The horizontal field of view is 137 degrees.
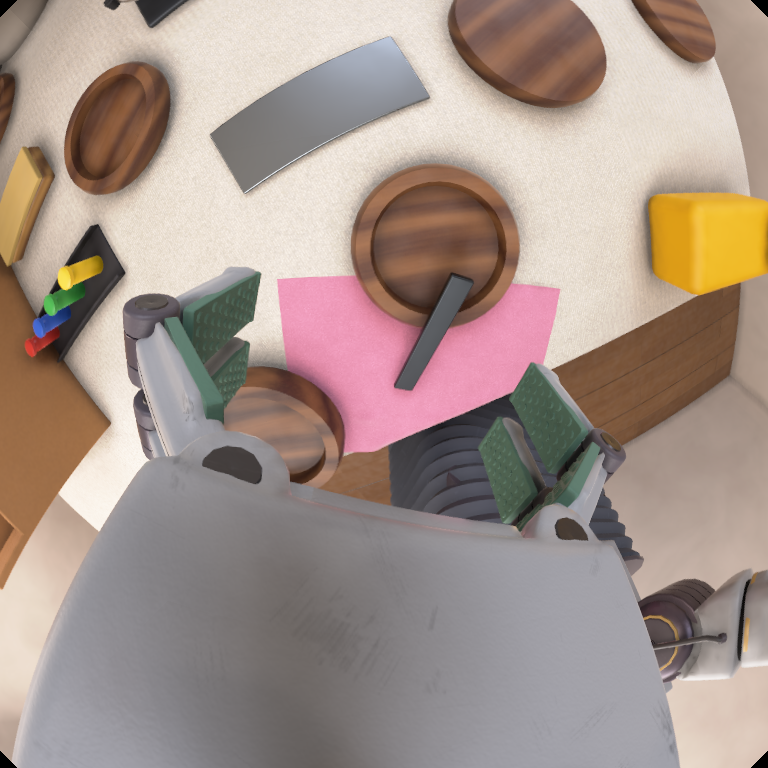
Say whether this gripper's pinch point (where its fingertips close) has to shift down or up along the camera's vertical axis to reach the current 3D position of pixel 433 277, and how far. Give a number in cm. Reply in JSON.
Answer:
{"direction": "up", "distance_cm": 10.8}

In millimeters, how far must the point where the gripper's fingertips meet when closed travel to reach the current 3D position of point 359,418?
312

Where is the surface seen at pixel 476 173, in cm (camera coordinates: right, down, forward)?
(9.7, -22.1, 27.6)

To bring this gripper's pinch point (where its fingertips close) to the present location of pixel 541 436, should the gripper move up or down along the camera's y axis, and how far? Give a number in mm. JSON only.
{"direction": "down", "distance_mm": 25}

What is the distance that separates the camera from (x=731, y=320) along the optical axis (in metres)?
1.105

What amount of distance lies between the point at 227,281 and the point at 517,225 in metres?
0.326

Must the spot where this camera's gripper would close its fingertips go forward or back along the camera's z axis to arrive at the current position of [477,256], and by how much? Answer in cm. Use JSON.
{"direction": "forward", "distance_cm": 18.4}

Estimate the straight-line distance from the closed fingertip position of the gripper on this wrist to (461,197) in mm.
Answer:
250

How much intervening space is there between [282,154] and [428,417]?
371mm

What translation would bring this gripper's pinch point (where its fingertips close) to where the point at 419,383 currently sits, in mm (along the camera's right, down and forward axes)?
(45, 5, 281)

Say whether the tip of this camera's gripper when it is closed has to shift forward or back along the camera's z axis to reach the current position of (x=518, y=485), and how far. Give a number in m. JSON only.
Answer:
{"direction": "back", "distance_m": 0.019}

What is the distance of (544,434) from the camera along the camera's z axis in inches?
4.11

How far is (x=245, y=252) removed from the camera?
315 mm

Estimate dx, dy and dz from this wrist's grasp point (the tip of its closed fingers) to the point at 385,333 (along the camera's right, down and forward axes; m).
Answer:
(0.002, -0.054, 0.244)

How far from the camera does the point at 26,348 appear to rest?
27.3 centimetres

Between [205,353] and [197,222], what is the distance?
31.6 cm

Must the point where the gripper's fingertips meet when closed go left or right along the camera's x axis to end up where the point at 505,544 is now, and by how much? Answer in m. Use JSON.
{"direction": "right", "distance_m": 0.017}

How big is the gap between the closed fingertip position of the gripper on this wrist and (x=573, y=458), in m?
0.079

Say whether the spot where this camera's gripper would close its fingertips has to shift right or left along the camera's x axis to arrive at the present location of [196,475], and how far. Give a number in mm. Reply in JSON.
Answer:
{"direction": "left", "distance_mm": 23}

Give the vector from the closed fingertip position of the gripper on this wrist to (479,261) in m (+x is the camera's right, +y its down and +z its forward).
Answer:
(0.102, -0.126, 0.187)
